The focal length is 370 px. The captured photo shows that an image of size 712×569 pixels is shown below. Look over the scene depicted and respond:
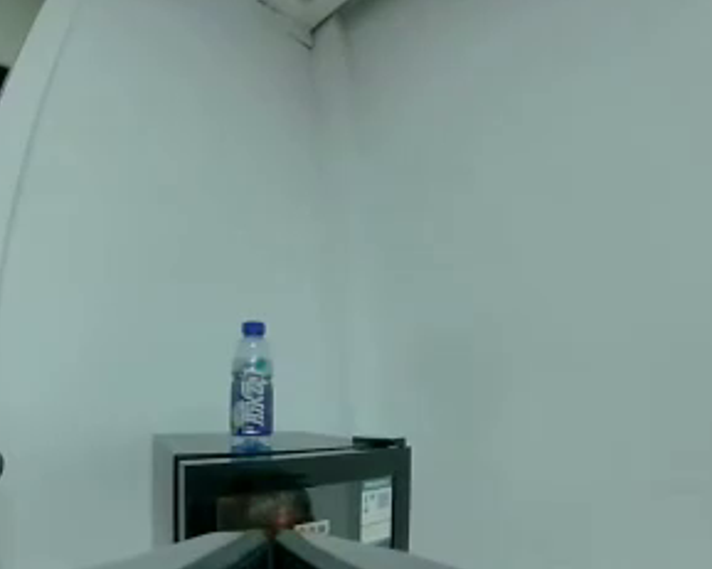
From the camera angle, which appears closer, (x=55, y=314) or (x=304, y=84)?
(x=55, y=314)

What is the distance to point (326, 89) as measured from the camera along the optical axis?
1.456 m

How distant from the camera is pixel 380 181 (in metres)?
1.236

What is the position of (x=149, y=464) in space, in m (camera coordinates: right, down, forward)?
(-0.446, 0.388, 0.664)

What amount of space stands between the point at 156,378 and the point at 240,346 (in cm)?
31.8

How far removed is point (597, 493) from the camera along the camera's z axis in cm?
66.1

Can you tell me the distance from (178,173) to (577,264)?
99.8 centimetres

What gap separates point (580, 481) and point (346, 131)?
1266 millimetres

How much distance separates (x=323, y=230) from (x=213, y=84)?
59.9 centimetres

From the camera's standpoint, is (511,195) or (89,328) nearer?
(89,328)

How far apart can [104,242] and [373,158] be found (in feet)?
2.909

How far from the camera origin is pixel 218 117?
1.073 meters

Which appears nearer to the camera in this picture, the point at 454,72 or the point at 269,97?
the point at 454,72

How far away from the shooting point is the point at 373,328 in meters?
1.119

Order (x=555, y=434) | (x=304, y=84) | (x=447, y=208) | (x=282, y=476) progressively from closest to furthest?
(x=282, y=476) → (x=555, y=434) → (x=447, y=208) → (x=304, y=84)

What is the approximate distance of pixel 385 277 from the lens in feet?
3.734

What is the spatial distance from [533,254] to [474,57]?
0.661 meters

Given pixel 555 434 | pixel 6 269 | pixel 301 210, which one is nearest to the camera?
pixel 6 269

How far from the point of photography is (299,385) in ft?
3.436

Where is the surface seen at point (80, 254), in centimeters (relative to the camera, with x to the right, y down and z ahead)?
(-58.9, -8.6, 67.6)

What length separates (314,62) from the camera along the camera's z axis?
1543 millimetres

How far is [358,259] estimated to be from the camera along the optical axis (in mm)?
1192

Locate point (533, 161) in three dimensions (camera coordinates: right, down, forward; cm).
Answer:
(45.1, -31.7, 93.3)
